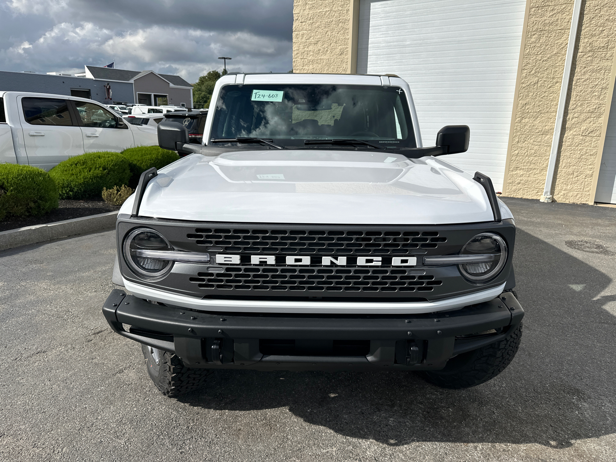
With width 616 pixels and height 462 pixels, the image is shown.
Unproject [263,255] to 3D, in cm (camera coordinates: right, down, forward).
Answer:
(-20, 11, 191)

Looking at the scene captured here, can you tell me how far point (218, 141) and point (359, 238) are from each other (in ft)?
5.90

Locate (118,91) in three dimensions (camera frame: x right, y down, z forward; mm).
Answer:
(-25235, -18626, 57062)

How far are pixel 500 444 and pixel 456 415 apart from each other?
0.91 ft

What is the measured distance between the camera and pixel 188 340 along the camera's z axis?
6.29ft

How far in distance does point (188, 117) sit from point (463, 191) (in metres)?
11.4

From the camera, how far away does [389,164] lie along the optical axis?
267cm

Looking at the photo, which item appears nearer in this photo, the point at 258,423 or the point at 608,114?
the point at 258,423

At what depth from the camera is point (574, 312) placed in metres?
3.88

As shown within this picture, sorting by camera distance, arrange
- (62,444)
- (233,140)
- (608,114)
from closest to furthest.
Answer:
(62,444)
(233,140)
(608,114)

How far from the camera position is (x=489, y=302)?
6.91 ft

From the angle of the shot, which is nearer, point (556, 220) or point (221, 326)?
point (221, 326)

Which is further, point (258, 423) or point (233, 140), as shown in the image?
point (233, 140)

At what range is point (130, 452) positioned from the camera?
2.18 metres

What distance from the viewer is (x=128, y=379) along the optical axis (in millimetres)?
2793

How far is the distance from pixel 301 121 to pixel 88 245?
13.1ft

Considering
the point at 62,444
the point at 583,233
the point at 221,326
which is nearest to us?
the point at 221,326

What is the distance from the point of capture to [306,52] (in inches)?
472

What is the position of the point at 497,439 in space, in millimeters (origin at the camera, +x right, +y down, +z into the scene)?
(1016, 1115, 2293)

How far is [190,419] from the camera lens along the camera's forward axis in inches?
95.6

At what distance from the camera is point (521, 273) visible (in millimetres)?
4883

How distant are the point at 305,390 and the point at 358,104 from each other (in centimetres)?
225

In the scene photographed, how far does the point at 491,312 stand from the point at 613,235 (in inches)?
245
